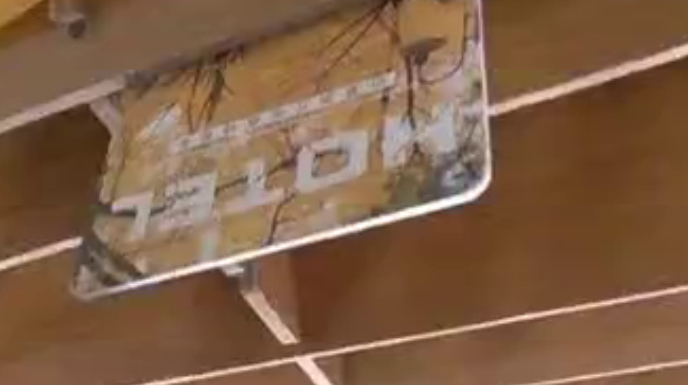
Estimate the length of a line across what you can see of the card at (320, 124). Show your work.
Physical size ≈ 5.3 cm
Opposite edges: (101, 184), (485, 80)
Apparent size = √((485 - 101)² + (184 - 80)²) = 398 px
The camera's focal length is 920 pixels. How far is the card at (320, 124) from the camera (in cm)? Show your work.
Depth = focal length · physical size / apparent size = 920 · 5.3 / 398 = 12.3 cm
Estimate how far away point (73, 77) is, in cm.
14.2
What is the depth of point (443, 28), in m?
0.11
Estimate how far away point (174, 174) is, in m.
0.12
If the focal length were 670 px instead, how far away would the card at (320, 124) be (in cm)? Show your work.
Depth = focal length · physical size / apparent size = 670 · 5.3 / 398 = 8.9 cm
